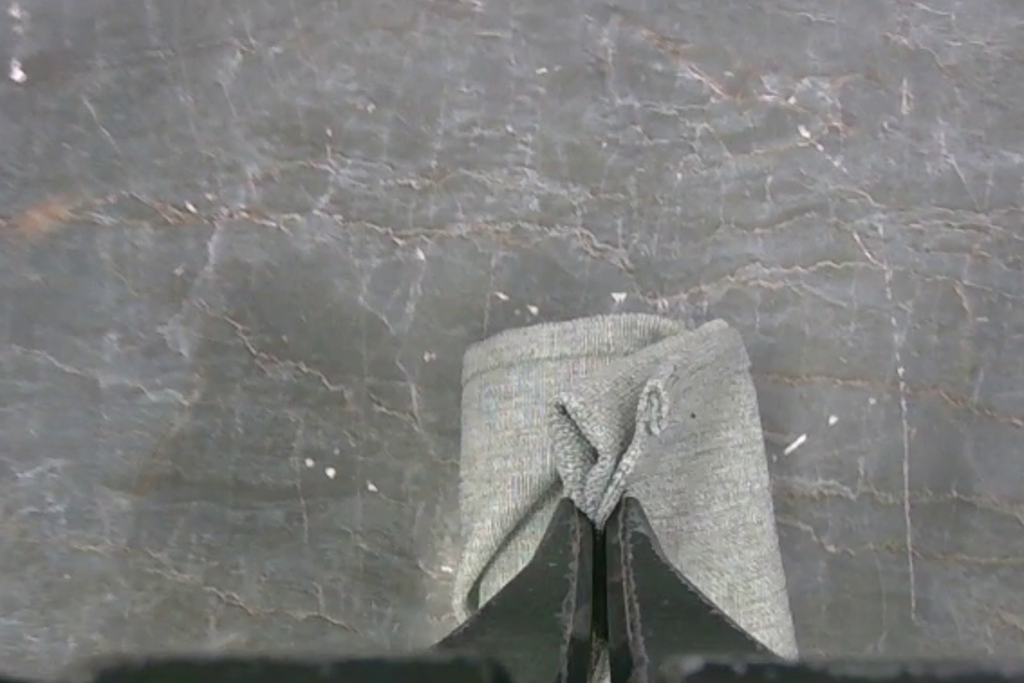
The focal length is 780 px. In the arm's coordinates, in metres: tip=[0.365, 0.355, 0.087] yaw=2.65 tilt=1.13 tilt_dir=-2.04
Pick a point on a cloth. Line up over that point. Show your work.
Cloth: pixel (607, 400)
Where the gripper would land: (618, 546)
Error right in the image ≈ -0.001 m
Error up in the image ≈ 0.030 m
Image right, in the arm's axes = (cos(yaw), sin(yaw)) = (cos(2.65), sin(2.65)) = (-0.882, 0.472)
Image up, in the arm's axes = (-sin(yaw), cos(yaw)) = (-0.472, -0.882)
Move = error right · image right + error up · image up = -0.001 · (-0.882, 0.472) + 0.030 · (-0.472, -0.882) = (-0.013, -0.027) m
Target = tip + move = (0.365, 0.355) + (-0.013, -0.027) = (0.352, 0.328) m
Distance to move = √((-0.013)² + (-0.027)²) = 0.030 m
Lined up before moving (within 0.02 m)? 0.030 ≥ 0.02, so no
